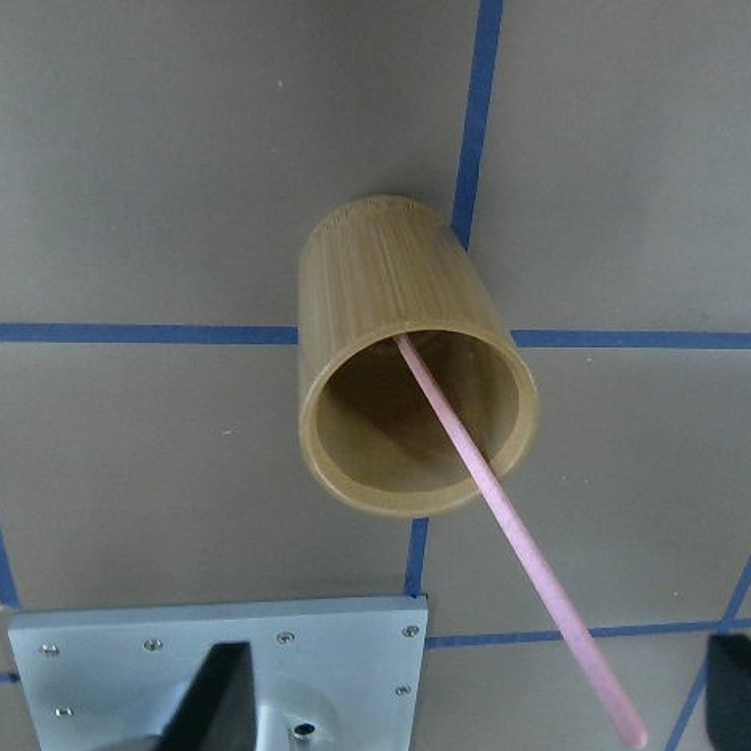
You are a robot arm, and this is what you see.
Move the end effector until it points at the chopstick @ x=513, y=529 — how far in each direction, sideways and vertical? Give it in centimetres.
1.9 centimeters to the right; 0.0 centimeters up.

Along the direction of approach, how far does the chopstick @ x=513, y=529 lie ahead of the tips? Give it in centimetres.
8.7 centimeters.

